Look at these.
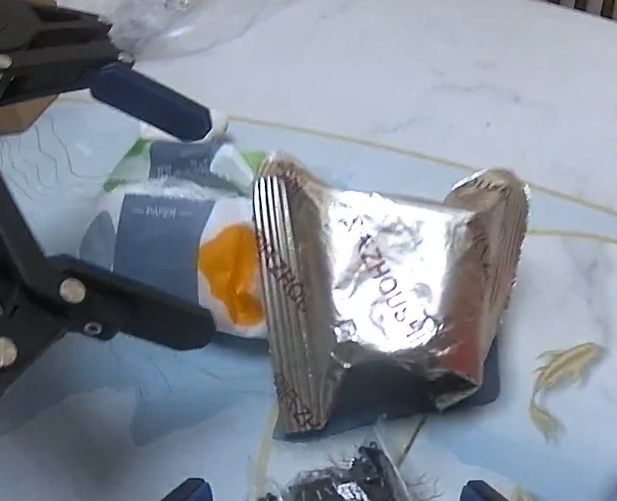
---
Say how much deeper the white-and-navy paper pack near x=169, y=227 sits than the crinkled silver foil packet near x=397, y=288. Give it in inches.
1.5 inches.

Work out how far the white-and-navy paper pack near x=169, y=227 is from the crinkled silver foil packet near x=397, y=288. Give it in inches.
3.6 inches.

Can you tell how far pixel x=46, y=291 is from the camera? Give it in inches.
5.1 inches.

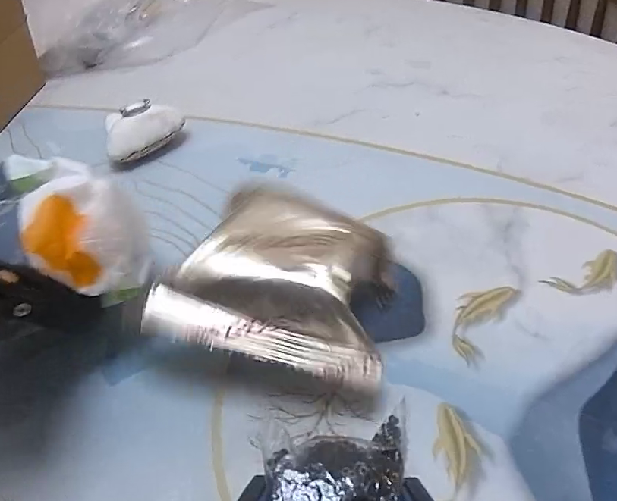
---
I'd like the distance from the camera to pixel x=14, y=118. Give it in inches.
16.8 inches.

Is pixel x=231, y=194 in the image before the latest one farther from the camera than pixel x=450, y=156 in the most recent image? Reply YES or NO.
NO.

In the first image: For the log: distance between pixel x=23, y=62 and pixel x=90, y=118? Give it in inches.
8.5 inches.

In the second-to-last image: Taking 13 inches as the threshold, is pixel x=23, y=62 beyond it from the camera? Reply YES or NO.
NO.

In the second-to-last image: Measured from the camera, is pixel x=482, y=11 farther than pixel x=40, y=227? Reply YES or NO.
YES.

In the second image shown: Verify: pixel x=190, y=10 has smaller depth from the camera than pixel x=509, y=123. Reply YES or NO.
NO.

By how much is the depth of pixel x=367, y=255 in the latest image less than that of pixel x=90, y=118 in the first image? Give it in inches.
6.7 inches.

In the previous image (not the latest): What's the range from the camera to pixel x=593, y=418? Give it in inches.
7.1 inches.

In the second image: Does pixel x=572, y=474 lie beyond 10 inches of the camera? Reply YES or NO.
NO.

